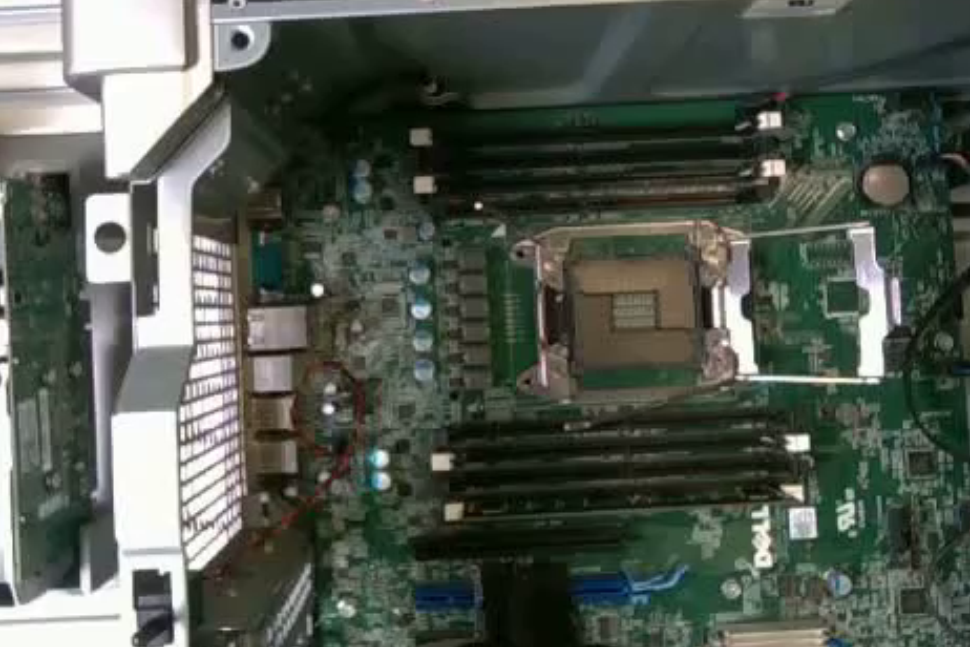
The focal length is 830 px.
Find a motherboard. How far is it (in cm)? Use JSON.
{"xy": [609, 339], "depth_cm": 35.7}
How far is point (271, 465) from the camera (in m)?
0.340
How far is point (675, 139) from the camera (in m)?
0.360
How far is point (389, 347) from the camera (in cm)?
35.9
